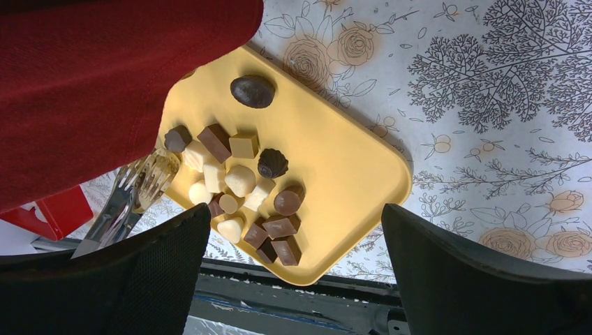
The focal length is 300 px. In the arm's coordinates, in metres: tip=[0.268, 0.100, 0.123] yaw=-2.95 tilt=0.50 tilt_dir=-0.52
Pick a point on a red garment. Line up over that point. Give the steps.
Red garment: pixel (91, 76)
Going straight down, the gripper lands at: (352, 126)
Error right in the image: about -0.072 m
Error up in the image: about 0.065 m
Image right, in the arm's axes = (cos(yaw), sin(yaw)) = (cos(-2.95), sin(-2.95)) = (-0.982, -0.190)
Image up, in the arm's axes = (-sin(yaw), cos(yaw)) = (0.190, -0.982)
Move = error right * image right + error up * image up = -0.072 * (-0.982, -0.190) + 0.065 * (0.190, -0.982) = (0.083, -0.050) m
Target = tip + move = (0.268, 0.100) + (0.083, -0.050) = (0.351, 0.050) m
Length of the move = sqrt(0.083^2 + (-0.050)^2) = 0.097 m
Lined up before the move (within 0.02 m)? 0.097 >= 0.02, so no
